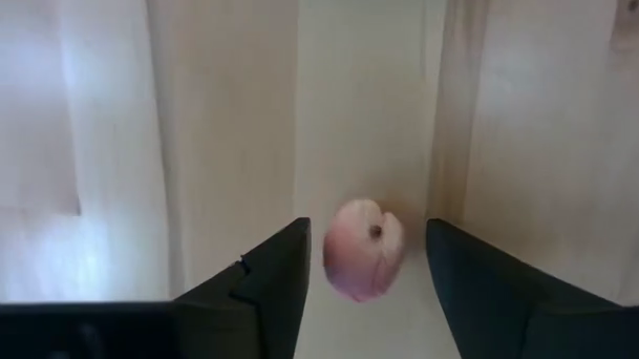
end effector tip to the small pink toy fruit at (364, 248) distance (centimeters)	1.2
